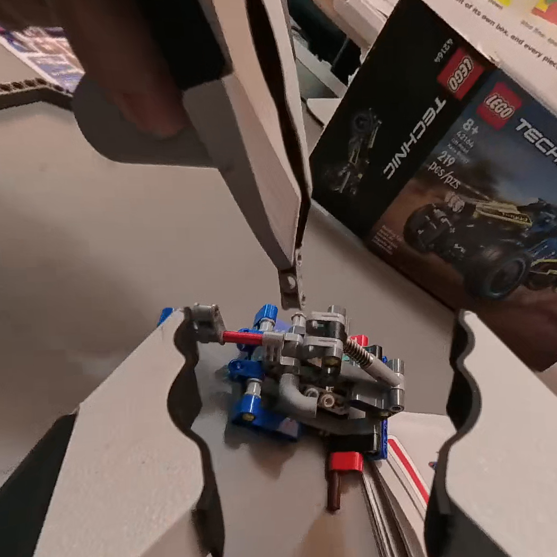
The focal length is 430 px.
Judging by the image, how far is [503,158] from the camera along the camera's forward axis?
27.6 cm

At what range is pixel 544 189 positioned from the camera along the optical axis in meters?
0.274

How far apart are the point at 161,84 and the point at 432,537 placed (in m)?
0.122

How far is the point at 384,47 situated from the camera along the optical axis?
284 millimetres

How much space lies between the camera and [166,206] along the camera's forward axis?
26.0 centimetres

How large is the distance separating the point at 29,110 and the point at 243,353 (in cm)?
18.1

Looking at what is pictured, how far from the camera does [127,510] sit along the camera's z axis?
0.218 feet

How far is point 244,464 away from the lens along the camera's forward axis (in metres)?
0.166

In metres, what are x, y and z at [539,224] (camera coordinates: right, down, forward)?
(0.181, -0.036, 0.283)

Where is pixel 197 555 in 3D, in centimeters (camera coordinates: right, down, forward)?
(-1.3, 4.7, 6.8)

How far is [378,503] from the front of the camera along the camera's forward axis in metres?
0.173

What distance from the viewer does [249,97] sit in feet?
0.388

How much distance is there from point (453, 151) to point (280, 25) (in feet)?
0.580

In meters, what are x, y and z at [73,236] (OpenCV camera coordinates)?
(-0.091, -0.016, 0.212)

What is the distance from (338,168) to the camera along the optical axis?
0.327m
